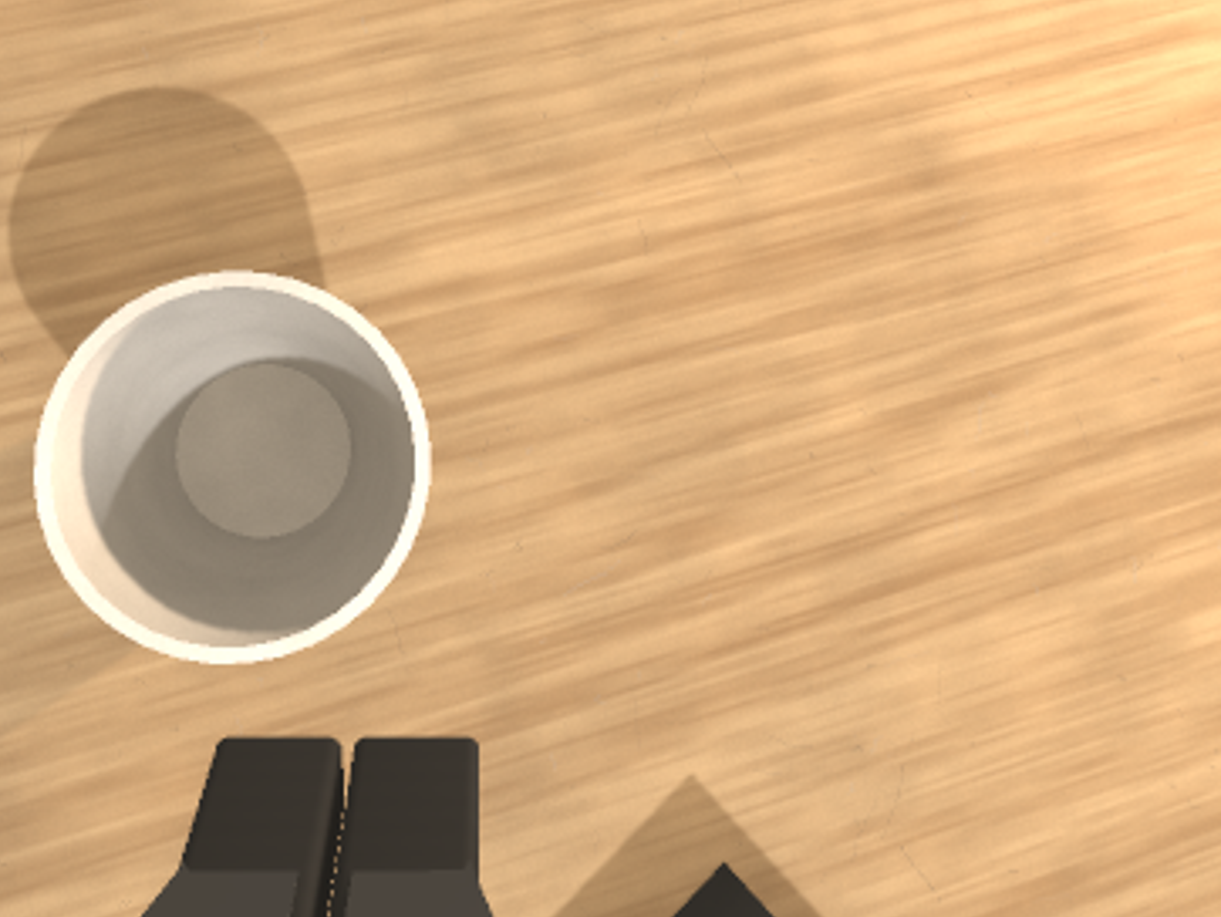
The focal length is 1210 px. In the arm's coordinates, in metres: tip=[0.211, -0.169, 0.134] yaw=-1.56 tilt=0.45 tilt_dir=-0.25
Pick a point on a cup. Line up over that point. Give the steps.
Cup: pixel (231, 466)
Spot straight below the gripper: (337, 520)
Gap right in the picture ≈ -0.028 m
Gap up in the picture ≈ 0.012 m
Picture right, in the arm's axes = (cos(yaw), sin(yaw)) = (cos(-1.56), sin(-1.56)) = (0.011, -1.000)
Picture up, in the arm's axes = (-sin(yaw), cos(yaw)) = (1.000, 0.011)
Move = gap right * picture right + gap up * picture up = -0.028 * (0.011, -1.000) + 0.012 * (1.000, 0.011) = (0.012, 0.028) m
Goal = tip + move = (0.211, -0.169) + (0.012, 0.028) = (0.223, -0.141) m
Length of the move = sqrt(0.012^2 + 0.028^2) = 0.030 m
Lined up before moving (within 0.02 m)? 0.030 >= 0.02, so no
